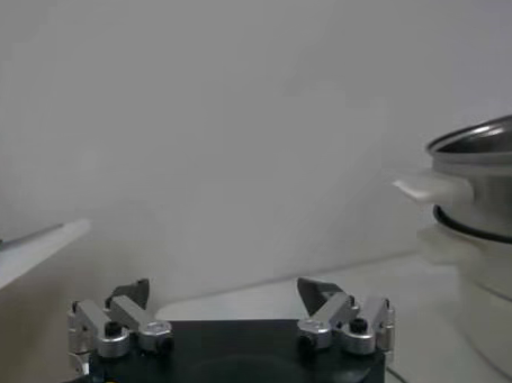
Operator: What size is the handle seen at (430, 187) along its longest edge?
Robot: Approximately 75 millimetres
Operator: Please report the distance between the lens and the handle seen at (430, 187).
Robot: Approximately 334 millimetres
